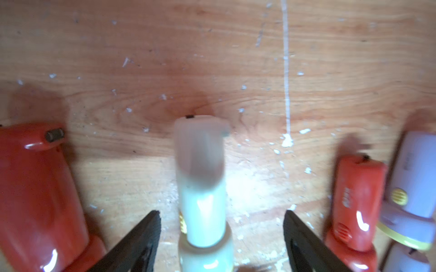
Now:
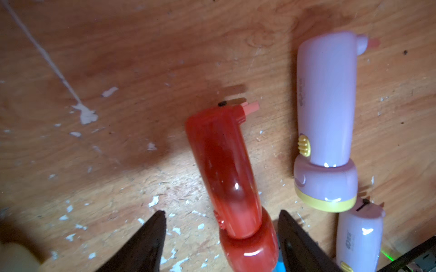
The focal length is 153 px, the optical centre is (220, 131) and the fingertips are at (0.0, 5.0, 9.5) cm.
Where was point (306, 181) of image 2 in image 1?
[398, 221]
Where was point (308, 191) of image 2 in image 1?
[398, 229]
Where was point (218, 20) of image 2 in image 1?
[373, 104]
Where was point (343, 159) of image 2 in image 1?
[429, 213]
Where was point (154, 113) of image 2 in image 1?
[319, 150]
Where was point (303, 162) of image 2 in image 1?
[392, 207]
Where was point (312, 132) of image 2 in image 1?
[410, 189]
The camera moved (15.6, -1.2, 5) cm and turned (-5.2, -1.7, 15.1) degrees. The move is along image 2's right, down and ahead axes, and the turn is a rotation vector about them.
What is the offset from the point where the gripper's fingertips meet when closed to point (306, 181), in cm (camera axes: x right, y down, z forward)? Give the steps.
Same point in image 1: (398, 221)
Lens distortion: small
Corrected for the turn = (398, 221) rotated by (5.2, 1.7, -15.1) degrees = (418, 157)
Parallax in x = 418 - 306 = 112 px
Pixels from centre = 418 - 220 = 198 px
Depth = (focal length × move right - pixels from centre × move ahead) / parallax = (153 × 15.6 - 198 × 5) / 112 = (2386.8 - 990) / 112 = 1396.8 / 112 = 12.5 cm
Right of the camera ≈ 7.1 cm
Down from the camera ≈ 3.8 cm
Offset = (right, down, depth) - fingertips = (7.1, 3.8, 12.5) - (0.0, 5.0, 9.5) = (7.1, -1.2, 3.0) cm
Between the fingers? no
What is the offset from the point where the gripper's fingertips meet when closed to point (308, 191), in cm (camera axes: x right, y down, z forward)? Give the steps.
Same point in image 1: (398, 229)
Lens distortion: small
Corrected for the turn = (398, 229) rotated by (5.2, 1.7, -15.1) degrees = (420, 165)
Parallax in x = 420 - 308 = 112 px
Pixels from centre = 420 - 220 = 200 px
Depth = (focal length × move right - pixels from centre × move ahead) / parallax = (153 × 15.6 - 200 × 5) / 112 = (2386.8 - 1000) / 112 = 1386.8 / 112 = 12.4 cm
Right of the camera ≈ 7.1 cm
Down from the camera ≈ 4.6 cm
Offset = (right, down, depth) - fingertips = (7.1, 4.6, 12.4) - (0.0, 5.0, 9.5) = (7.1, -0.4, 2.9) cm
Between the fingers? no
